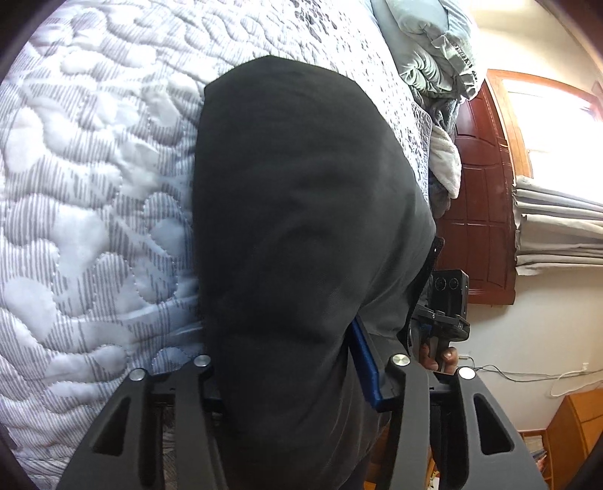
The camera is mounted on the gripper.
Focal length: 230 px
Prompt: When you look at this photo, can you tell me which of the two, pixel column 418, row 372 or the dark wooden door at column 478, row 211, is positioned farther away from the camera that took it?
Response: dark wooden door at column 478, row 211

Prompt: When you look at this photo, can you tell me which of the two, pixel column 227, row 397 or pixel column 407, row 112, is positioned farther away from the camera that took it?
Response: pixel column 407, row 112

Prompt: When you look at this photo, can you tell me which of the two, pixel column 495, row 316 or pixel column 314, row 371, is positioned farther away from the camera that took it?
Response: pixel column 495, row 316

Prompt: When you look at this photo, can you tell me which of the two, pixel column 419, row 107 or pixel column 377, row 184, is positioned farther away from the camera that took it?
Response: pixel column 419, row 107

